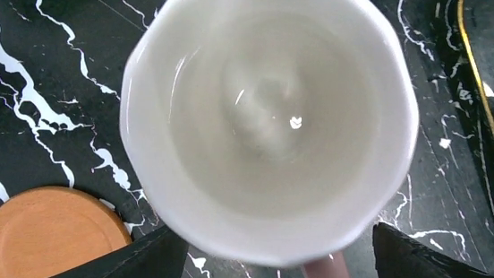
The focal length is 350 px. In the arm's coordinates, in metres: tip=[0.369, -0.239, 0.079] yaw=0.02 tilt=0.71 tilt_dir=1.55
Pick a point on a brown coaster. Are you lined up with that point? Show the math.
Brown coaster: at (51, 230)
Going straight down, the gripper lands at: (277, 229)
Offset right in the picture ≈ -0.135 m
Offset up in the picture ≈ -0.019 m
Picture right, in the arm's axes = (cos(yaw), sin(yaw)) = (cos(0.02), sin(0.02)) = (1.000, 0.020)
Picture up, in the arm's axes = (-sin(yaw), cos(yaw)) = (-0.020, 1.000)
Move = offset right × picture right + offset up × picture up = -0.135 × (1.000, 0.020) + (-0.019) × (-0.020, 1.000) = (-0.135, -0.022) m
New position = tip + move = (0.369, -0.239) + (-0.135, -0.022) = (0.234, -0.261) m
Length of the move = √((-0.135)² + (-0.022)²) = 0.137 m
Lined up (within 0.02 m)? 0.137 ≥ 0.02, so no
